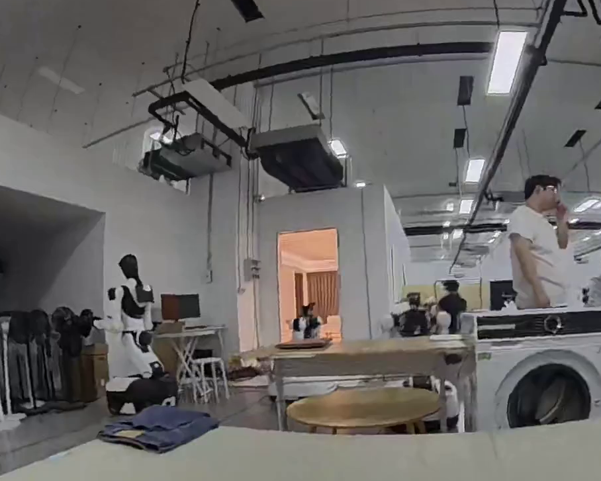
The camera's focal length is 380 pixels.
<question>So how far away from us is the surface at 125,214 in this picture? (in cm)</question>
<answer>about 513.8 cm</answer>
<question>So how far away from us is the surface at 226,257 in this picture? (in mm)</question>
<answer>about 6361 mm</answer>
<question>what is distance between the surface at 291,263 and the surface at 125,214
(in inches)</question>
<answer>about 129.0 in</answer>
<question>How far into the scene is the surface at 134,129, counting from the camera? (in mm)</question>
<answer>about 6088 mm</answer>
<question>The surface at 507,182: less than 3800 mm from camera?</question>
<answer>no</answer>
